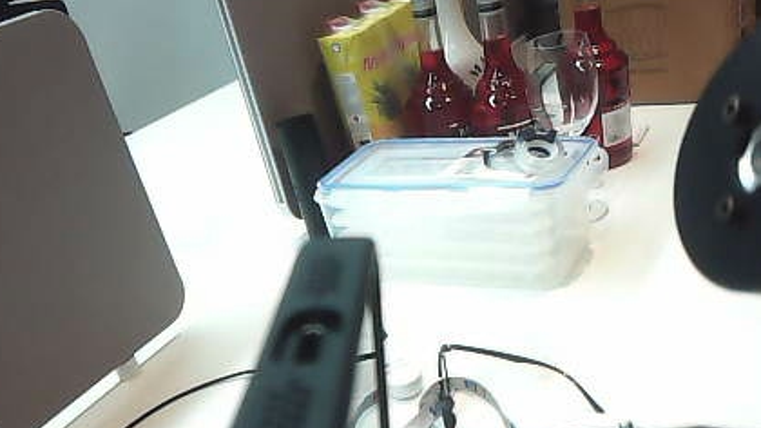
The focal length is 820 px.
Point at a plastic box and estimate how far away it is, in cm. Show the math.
Position in the image: (450, 218)
Opposite edges: (323, 213), (584, 213)
Apparent span = 584 - 323 = 261 px
Actual span ≈ 28.1 cm
Distance = focal length × actual span / apparent span = 820 × 28.1 / 261 = 88.3 cm
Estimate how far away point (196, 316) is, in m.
0.94
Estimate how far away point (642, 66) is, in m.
1.22
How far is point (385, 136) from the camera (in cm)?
105.5
